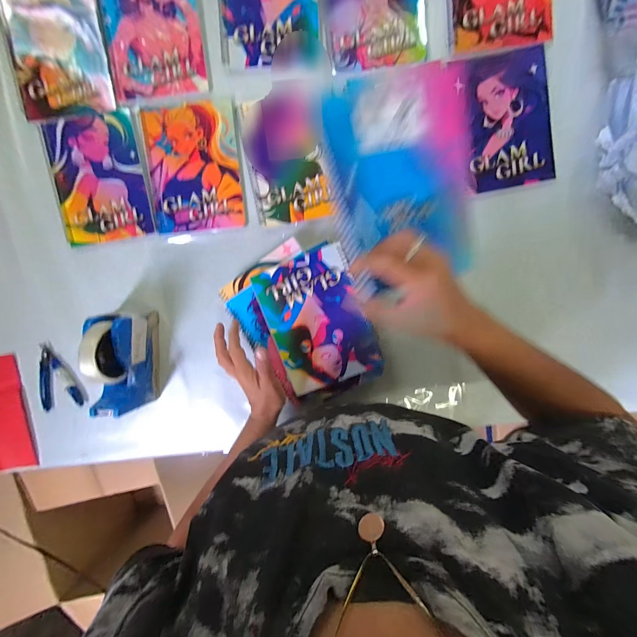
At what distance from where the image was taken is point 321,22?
0.412 meters

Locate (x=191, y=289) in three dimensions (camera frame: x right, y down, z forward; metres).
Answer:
(-0.218, -0.050, 0.469)

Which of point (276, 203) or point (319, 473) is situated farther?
point (276, 203)

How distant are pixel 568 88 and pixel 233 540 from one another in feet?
2.323

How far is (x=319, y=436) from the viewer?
0.911 ft

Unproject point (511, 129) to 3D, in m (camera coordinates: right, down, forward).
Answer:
(0.298, -0.291, 0.421)

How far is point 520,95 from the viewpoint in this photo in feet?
1.360

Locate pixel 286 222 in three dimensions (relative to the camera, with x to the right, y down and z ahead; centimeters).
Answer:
(-5.3, -15.8, 44.7)

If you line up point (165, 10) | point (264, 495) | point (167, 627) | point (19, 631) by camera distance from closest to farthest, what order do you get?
point (167, 627), point (264, 495), point (165, 10), point (19, 631)

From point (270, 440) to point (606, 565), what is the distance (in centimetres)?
25.2

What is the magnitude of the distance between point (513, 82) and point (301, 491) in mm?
615

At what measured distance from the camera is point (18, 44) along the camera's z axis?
0.420 metres

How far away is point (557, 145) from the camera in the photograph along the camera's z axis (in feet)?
1.383

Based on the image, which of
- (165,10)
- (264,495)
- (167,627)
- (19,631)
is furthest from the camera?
(19,631)

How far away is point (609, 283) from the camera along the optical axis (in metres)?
0.443

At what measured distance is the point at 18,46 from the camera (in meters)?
0.422

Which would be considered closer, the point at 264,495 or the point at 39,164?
the point at 264,495

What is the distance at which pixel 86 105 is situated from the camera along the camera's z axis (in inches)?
17.00

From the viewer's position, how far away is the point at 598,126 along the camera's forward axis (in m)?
0.390

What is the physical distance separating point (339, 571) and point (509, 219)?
1.663 ft

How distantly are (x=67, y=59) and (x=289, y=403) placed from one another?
637 millimetres

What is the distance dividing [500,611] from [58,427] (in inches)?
26.20

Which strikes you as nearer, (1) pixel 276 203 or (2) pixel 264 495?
(2) pixel 264 495
